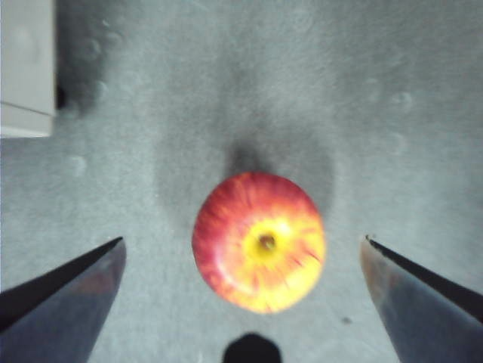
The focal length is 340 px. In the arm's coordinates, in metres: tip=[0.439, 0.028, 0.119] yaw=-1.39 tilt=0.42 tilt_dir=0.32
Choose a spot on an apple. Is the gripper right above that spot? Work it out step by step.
Apple: at (260, 240)
Spot straight below the gripper: (251, 235)
Gap right in the picture ≈ 0.006 m
Gap up in the picture ≈ -0.003 m
Picture right, in the arm's axes = (cos(yaw), sin(yaw)) = (cos(-1.39), sin(-1.39)) = (0.180, -0.984)
Picture up, in the arm's axes = (-sin(yaw), cos(yaw)) = (0.984, 0.180)
Move = gap right × picture right + gap up × picture up = 0.006 × (0.180, -0.984) + (-0.003) × (0.984, 0.180) = (-0.002, -0.006) m
Goal = tip + move = (0.439, 0.028) + (-0.002, -0.006) = (0.437, 0.022) m
Distance to move = √((-0.002)² + (-0.006)²) = 0.006 m
Lined up (within 0.02 m)? 0.006 < 0.02, so yes
